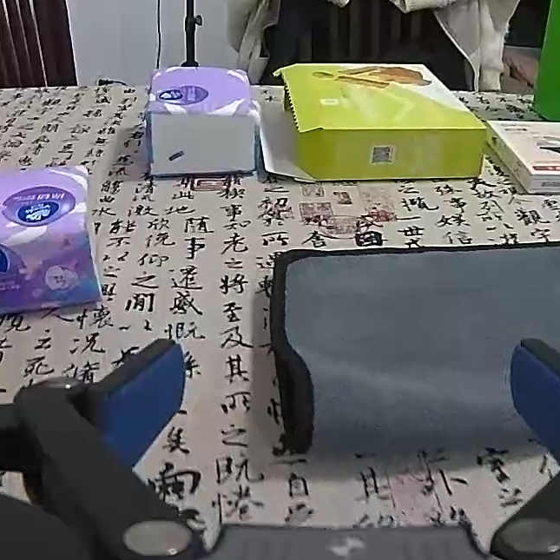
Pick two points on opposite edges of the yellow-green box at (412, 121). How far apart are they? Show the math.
Real span ≈ 17.1 cm
Edges: (294, 121), (481, 121)
Span in pixels = 481 - 294 = 187 px
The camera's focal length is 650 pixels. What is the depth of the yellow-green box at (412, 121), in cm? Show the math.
Depth = focal length · real span / span in pixels = 650 · 17.1 / 187 = 59.4 cm
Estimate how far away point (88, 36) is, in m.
1.426
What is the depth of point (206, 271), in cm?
43.5
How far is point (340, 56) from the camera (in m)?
1.522
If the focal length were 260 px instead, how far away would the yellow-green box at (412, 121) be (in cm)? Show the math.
Depth = focal length · real span / span in pixels = 260 · 17.1 / 187 = 23.8 cm
